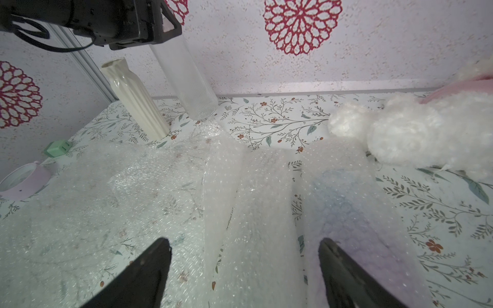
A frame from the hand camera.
Q: Does the cream ribbed vase appear on the right-hand side relative to the gripper? Return JSON.
A: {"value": false}
Q: Which vertical way does the arm shift, in its camera's picture, to aim straight at the cream ribbed vase? Return JSON.
A: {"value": "up"}
